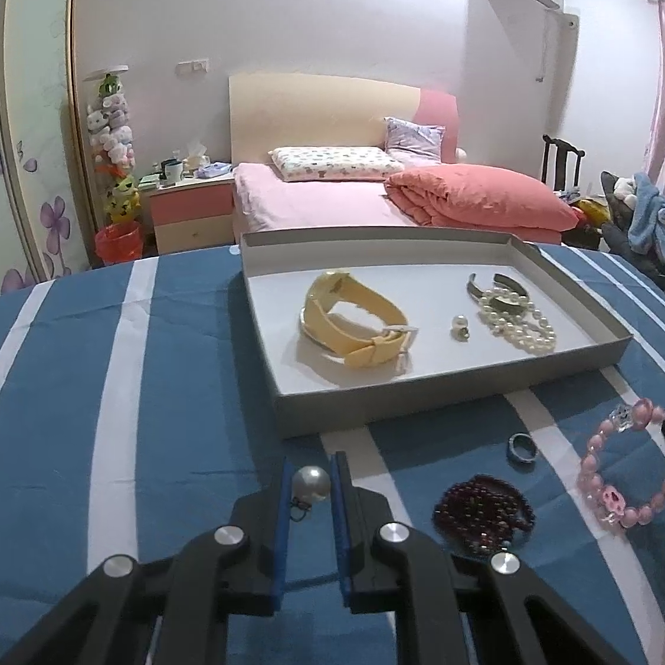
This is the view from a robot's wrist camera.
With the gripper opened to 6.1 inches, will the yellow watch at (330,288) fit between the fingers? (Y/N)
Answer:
Y
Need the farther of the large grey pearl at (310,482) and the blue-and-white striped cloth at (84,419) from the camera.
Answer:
The farther one is the blue-and-white striped cloth.
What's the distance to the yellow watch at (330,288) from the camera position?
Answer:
Approximately 24.8 centimetres.
